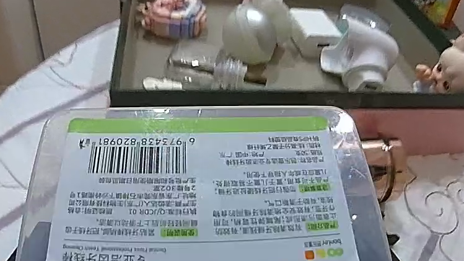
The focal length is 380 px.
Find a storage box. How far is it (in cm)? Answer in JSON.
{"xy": [430, 123], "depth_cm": 23.3}
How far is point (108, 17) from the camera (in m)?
1.113
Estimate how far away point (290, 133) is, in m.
0.100
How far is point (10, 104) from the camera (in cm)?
26.9
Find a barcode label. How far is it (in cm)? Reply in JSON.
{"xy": [107, 159], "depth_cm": 9.4}
